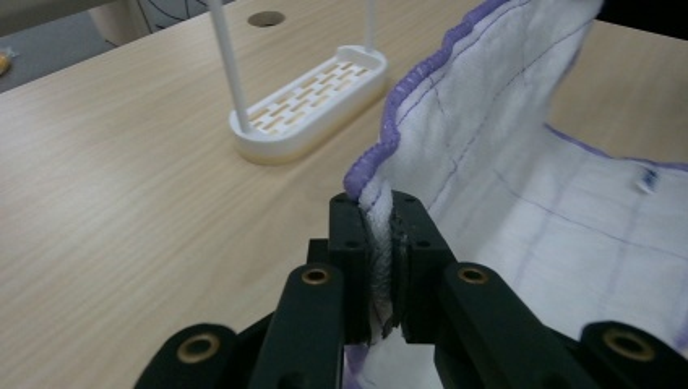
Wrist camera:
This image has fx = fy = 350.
(1) Is the distance from the camera to the spot at 112,373 smaller than the distance from the camera to the rack located at 309,98? Reply YES or NO.
Solution: YES
(2) Let me know whether the spot at 421,315 is farther from the camera than 30 mm. Reply YES or NO.
Solution: YES
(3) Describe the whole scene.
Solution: A black gripper is pinching the edge of a white cloth with purple trim above a light wood-grain table. Behind it stands a white plastic rack with a slotted base and upright posts. Beyond the table's edge, part of a grey floor and some dark cables can be seen.
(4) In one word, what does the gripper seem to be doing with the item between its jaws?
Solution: Holding
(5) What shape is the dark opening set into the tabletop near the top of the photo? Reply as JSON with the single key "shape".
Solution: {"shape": "round"}
